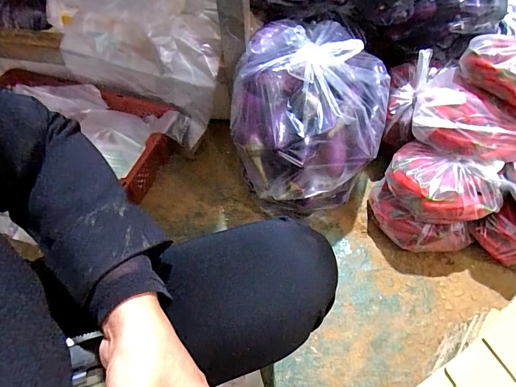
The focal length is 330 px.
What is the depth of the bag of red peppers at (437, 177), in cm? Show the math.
Edge pixels: (385, 171), (502, 206)
Real span: about 25.0 cm
Span in the image = sqrt((502 - 385)^2 + (206 - 171)^2) = 122 px
Distance = focal length * real span / span in the image = 330 * 25.0 / 122 = 67.6 cm
